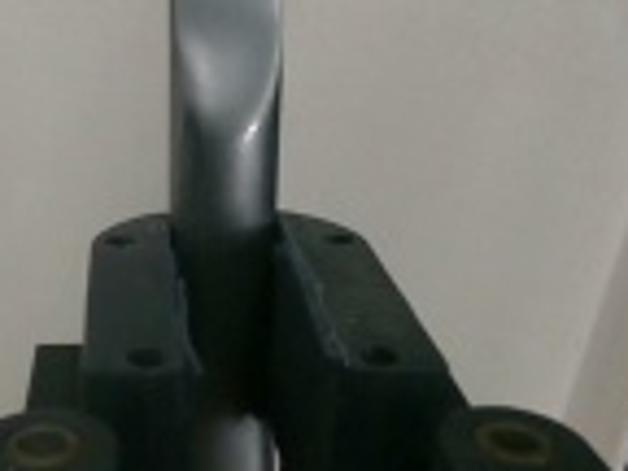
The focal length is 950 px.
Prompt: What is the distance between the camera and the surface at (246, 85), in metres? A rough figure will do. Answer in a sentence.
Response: Measured from the camera, the surface at (246, 85) is 0.10 m away.

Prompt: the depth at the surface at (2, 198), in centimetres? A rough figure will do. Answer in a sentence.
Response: The distance from the camera to the surface at (2, 198) is 16 cm.

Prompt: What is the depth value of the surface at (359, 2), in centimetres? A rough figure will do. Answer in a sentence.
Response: The estimated depth of the surface at (359, 2) from the camera is 21 cm.

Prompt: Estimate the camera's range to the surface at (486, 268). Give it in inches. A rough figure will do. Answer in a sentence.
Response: The camera sees the surface at (486, 268) at a depth of 8 in.

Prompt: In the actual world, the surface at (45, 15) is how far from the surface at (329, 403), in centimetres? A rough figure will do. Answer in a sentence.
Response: Measured point to point, the surface at (45, 15) and the surface at (329, 403) are 12 cm apart.

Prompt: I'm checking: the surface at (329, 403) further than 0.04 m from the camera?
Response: yes

